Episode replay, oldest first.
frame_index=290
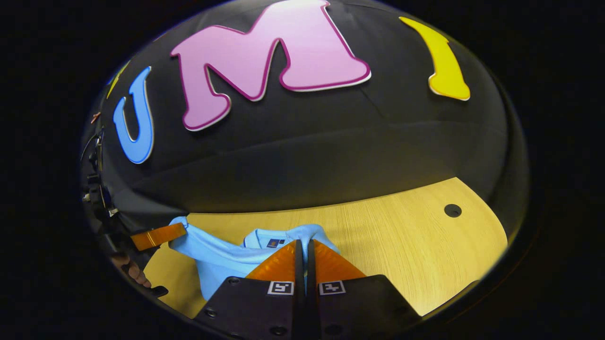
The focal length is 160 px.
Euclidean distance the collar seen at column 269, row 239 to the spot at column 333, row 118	351 mm
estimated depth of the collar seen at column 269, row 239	354 mm
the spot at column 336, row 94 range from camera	214 mm
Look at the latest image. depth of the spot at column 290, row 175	326 mm
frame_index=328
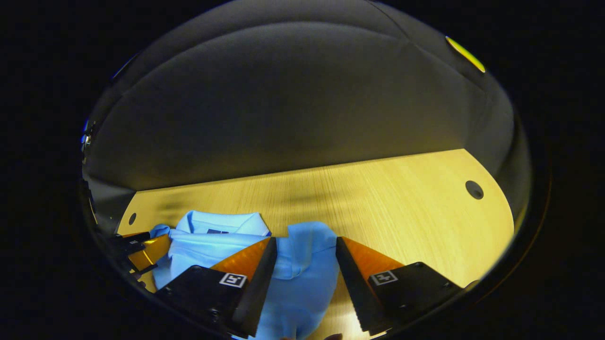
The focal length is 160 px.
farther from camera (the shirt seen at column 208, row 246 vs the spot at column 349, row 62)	the shirt seen at column 208, row 246
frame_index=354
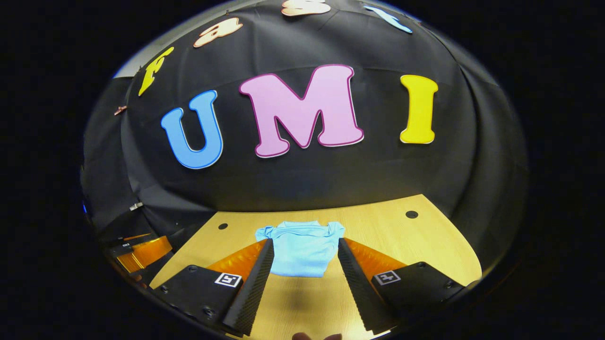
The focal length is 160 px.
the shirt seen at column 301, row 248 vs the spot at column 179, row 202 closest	the shirt seen at column 301, row 248
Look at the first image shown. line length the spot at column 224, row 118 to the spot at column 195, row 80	118 mm
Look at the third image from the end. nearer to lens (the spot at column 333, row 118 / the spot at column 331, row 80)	the spot at column 331, row 80
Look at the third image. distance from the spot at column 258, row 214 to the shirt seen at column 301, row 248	335 mm
